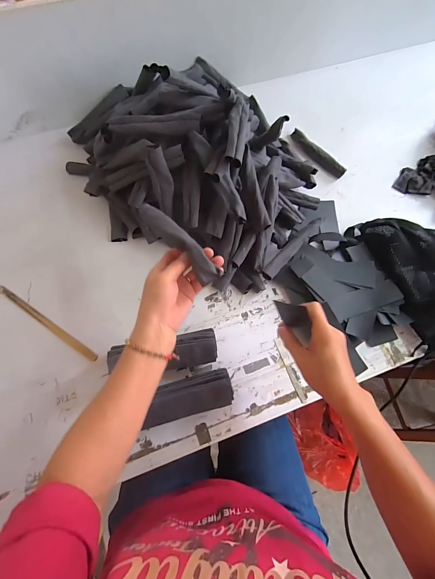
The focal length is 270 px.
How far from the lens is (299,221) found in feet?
1.95

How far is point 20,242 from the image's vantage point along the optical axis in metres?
0.61

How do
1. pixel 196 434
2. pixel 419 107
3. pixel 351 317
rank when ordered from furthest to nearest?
pixel 419 107 > pixel 351 317 > pixel 196 434

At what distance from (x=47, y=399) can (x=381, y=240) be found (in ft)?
2.40

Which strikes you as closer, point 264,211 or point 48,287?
point 264,211

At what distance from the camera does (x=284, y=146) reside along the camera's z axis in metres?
0.70

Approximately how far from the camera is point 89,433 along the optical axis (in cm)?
31.5

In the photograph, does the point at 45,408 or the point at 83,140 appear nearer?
the point at 45,408

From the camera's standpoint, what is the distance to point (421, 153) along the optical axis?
724 mm

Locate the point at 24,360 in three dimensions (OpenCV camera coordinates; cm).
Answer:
(-36.8, 13.6, 51.8)

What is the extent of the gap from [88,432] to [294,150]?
2.433 feet

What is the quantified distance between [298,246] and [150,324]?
36.8 centimetres

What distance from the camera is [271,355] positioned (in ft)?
1.73

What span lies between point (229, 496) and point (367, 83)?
1.15 meters

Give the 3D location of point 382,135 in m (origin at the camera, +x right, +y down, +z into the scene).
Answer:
(0.456, -0.426, 0.750)

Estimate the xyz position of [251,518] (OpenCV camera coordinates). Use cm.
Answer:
(4.1, 27.7, 32.8)

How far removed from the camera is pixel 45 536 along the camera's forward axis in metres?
0.25

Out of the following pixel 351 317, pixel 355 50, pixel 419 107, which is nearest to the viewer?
pixel 351 317

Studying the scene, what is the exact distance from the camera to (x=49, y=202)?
656mm

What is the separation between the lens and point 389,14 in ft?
3.55

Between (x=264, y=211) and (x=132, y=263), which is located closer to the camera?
(x=264, y=211)

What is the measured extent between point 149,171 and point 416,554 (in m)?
0.67

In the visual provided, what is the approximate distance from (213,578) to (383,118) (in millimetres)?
1037
